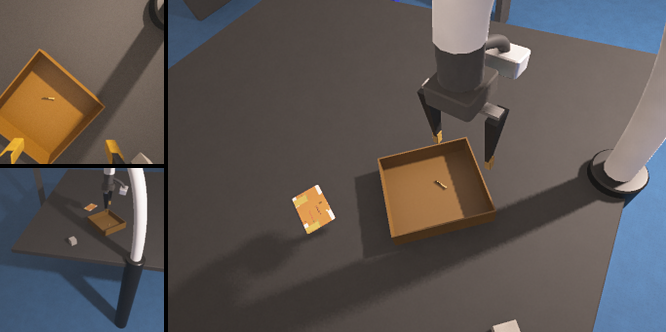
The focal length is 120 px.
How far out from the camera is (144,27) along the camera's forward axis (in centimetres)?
23.8

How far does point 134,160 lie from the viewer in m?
0.27

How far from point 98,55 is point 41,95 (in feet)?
0.48

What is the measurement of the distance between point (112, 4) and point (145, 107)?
0.22 m

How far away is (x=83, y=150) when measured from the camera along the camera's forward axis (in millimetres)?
262

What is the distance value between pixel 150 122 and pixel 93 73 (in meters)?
0.17

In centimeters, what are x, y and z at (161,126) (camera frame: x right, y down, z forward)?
(17.6, 10.0, 26.6)

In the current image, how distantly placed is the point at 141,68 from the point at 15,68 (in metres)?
0.26

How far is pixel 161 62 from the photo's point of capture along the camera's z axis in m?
0.25

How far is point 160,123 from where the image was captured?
0.869ft

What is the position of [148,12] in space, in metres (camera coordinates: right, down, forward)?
(0.128, -0.135, 0.235)

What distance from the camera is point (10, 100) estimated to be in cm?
23.6

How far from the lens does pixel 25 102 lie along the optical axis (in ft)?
0.78

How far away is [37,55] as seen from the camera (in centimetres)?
20.1

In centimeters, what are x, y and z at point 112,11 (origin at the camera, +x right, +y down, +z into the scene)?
(5.8, -13.6, 23.0)

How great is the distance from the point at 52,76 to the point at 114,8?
0.18m

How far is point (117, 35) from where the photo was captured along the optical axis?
236 millimetres

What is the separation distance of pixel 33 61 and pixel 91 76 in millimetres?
117
